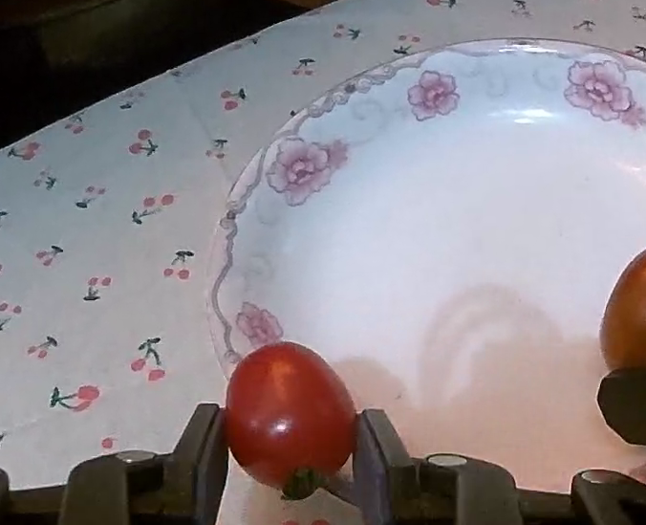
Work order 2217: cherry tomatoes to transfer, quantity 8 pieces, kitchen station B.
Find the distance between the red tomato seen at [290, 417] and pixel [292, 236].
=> 10.0 cm.
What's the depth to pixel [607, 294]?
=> 20.7 cm.
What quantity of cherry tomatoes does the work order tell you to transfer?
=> 8 pieces
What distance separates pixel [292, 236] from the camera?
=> 23.2 cm.
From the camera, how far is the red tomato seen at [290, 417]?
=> 14.0 cm.
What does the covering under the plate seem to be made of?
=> Fabric or thin plastic
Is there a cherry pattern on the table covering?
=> Yes, the table covering has a pattern of small cherries.
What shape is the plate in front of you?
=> The plate looks round.
